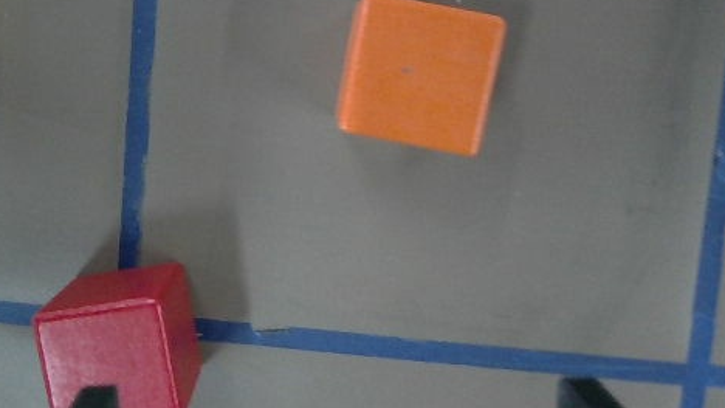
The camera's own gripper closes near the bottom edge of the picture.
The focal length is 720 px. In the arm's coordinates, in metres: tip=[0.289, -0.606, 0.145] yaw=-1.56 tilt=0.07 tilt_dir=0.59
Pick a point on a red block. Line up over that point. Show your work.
Red block: pixel (116, 328)
Spot straight below the gripper: (323, 257)
Offset right in the image ≈ -0.076 m
Offset up in the image ≈ -0.015 m
Image right, in the arm's axes = (cos(yaw), sin(yaw)) = (cos(-1.56), sin(-1.56)) = (0.011, -1.000)
Image up, in the arm's axes = (-sin(yaw), cos(yaw)) = (1.000, 0.011)
Move = offset right × image right + offset up × image up = -0.076 × (0.011, -1.000) + (-0.015) × (1.000, 0.011) = (-0.016, 0.076) m
Goal = tip + move = (0.289, -0.606) + (-0.016, 0.076) = (0.273, -0.530) m
Length of the move = √((-0.016)² + 0.076²) = 0.078 m
Lined up to begin with (within 0.02 m)? 0.078 ≥ 0.02, so no
